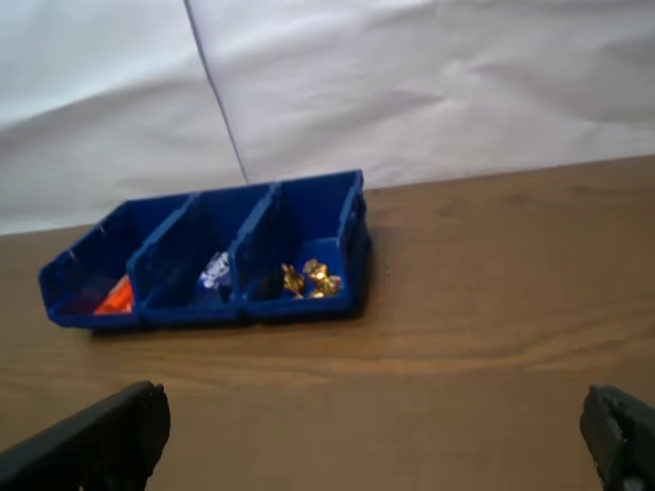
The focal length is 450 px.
Would lining up on the gold candy located at (292, 281) mean heading right?
nope
Is the target, the blue tray located at (277, 224), left or right of where the fingers are?
left
By how much should the gripper move forward to bring its tips level with the blue tray located at (277, 224)?
35.2 cm
Along the approach vector, what's the offset from the TCP to the gold candy located at (292, 281)?
30.3 cm
